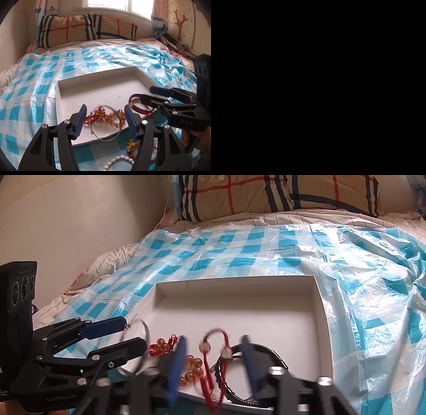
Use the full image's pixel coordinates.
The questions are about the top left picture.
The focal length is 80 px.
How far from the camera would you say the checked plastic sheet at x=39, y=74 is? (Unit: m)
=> 0.293 m
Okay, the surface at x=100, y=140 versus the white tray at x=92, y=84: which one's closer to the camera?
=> the surface at x=100, y=140
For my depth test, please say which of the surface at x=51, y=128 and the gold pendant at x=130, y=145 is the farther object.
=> the gold pendant at x=130, y=145
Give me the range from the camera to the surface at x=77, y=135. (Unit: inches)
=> 2.7 in
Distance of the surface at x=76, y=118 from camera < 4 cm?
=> no
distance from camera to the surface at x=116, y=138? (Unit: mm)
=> 144 mm
